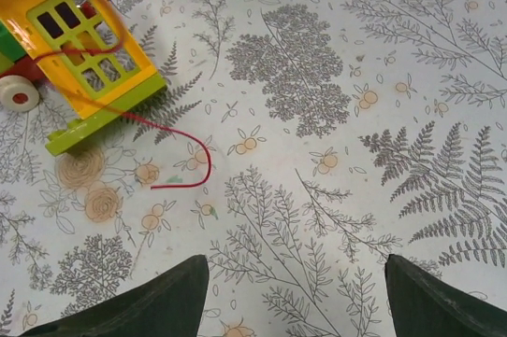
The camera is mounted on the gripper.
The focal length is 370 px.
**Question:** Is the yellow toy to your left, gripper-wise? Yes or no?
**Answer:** Yes.

